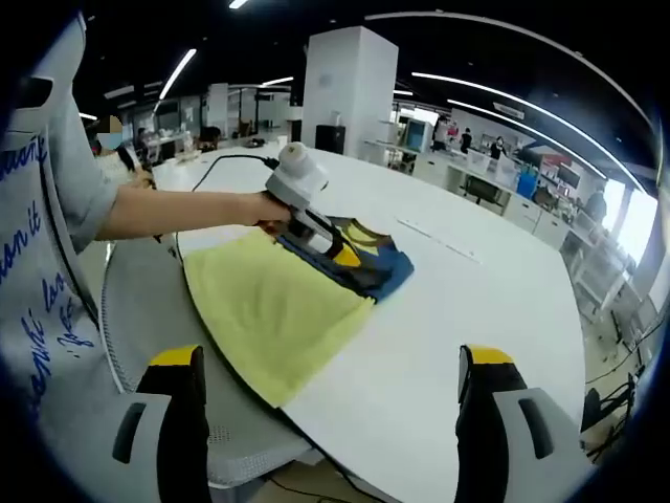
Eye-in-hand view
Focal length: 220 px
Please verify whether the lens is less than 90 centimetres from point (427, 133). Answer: no
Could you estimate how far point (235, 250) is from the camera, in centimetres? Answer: 46.7 centimetres.
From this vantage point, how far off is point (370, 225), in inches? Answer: Point (370, 225) sits about 24.5 inches away.
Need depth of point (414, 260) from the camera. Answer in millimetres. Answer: Roughly 504 millimetres from the viewpoint.
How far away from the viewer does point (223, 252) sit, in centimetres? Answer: The camera is 45.9 centimetres from point (223, 252).
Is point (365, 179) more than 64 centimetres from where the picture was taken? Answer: yes
